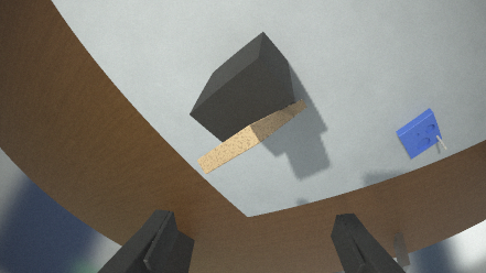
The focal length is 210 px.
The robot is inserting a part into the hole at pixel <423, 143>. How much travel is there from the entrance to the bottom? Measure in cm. 0.6 cm
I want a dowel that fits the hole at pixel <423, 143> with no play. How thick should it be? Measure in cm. 2.7 cm
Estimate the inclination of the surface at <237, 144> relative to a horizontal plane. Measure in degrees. 30 deg
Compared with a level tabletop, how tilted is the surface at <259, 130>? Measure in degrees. 89 deg
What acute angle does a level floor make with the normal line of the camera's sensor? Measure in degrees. 49 deg
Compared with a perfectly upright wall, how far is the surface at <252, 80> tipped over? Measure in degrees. 90 deg
